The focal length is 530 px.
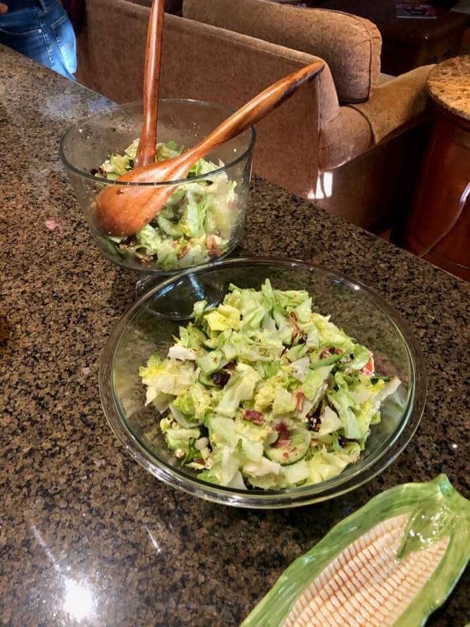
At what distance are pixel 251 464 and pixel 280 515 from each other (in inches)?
3.7

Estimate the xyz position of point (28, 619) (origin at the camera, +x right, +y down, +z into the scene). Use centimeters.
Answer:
(-21, 31, 54)

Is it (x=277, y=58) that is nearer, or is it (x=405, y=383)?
(x=405, y=383)

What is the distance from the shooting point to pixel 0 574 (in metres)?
0.57

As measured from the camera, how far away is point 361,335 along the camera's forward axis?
75 centimetres

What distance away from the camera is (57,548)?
0.59m

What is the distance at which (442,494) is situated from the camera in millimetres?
567

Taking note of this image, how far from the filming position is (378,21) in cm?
387

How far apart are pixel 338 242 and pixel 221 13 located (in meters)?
1.62

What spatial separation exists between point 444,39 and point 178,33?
2471 mm

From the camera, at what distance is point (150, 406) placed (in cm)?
65

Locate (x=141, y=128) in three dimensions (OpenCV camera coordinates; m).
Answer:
(-0.18, -0.35, 1.01)

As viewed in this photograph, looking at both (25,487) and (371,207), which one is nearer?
(25,487)

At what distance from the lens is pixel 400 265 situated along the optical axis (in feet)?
3.12

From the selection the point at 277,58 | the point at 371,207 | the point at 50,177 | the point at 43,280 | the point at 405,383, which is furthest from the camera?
the point at 371,207

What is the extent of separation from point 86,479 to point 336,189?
1.82m

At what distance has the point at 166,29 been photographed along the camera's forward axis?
2295 millimetres

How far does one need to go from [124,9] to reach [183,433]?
250cm

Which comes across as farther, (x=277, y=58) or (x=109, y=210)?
(x=277, y=58)

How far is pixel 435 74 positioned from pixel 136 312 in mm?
1843

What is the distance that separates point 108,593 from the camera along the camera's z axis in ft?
1.82

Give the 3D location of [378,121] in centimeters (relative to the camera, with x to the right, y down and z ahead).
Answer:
(56, -75, 206)

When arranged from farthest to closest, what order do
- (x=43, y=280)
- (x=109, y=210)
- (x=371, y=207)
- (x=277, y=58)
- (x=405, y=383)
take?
(x=371, y=207) → (x=277, y=58) → (x=43, y=280) → (x=109, y=210) → (x=405, y=383)
